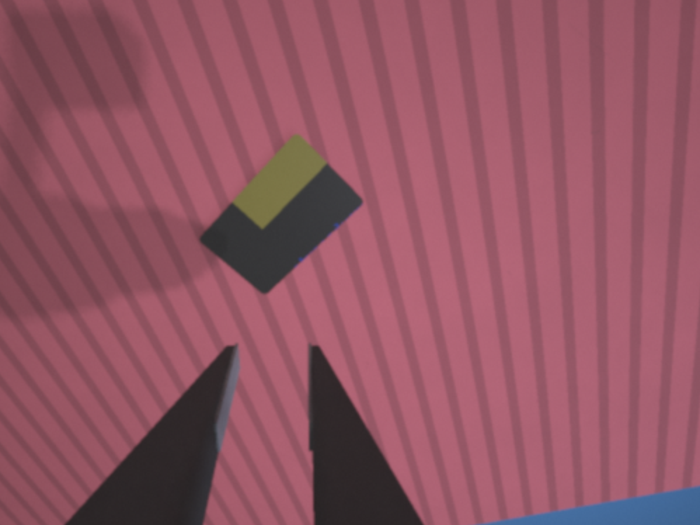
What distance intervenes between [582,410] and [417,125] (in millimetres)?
239

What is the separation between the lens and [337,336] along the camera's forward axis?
0.254m

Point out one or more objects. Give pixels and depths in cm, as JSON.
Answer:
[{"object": "card", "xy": [281, 215], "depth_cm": 21.7}]

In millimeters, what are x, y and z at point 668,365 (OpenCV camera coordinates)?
(213, 70, 282)

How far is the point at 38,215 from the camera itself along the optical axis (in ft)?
0.672

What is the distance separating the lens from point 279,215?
0.710 ft

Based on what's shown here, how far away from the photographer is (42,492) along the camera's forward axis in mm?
295

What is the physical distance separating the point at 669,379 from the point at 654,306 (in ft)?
0.214

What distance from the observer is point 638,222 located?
237 millimetres

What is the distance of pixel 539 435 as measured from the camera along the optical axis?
11.89 inches

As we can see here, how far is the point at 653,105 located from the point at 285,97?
18.8 cm

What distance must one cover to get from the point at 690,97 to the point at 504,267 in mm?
121

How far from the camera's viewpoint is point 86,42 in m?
0.174

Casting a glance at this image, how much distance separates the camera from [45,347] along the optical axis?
240mm

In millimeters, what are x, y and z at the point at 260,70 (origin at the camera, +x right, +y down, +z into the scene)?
(-46, -96, 187)
